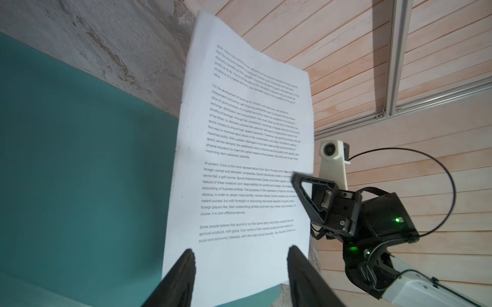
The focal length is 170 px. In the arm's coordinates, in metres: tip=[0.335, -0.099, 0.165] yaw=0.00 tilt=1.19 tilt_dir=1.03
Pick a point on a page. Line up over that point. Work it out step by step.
Page: at (238, 218)
Where the gripper would land: (121, 254)
Offset right in the image ≈ 0.083 m
Offset up in the image ≈ 0.034 m
Image right, in the arm's axes = (cos(yaw), sin(yaw)) = (cos(0.00), sin(0.00)) = (1.000, 0.000)
Image up, in the arm's axes = (-sin(yaw), cos(yaw)) = (0.000, 1.000)
Move = offset right × image right + offset up × image up = 0.083 × (1.000, 0.000) + 0.034 × (0.000, 1.000) = (0.083, 0.034) m
New position = tip + move = (0.335, -0.099) + (0.083, 0.034) = (0.418, -0.065) m
Length of the move = √(0.083² + 0.034²) = 0.090 m
Lined up to begin with (within 0.02 m)? 0.090 ≥ 0.02, so no
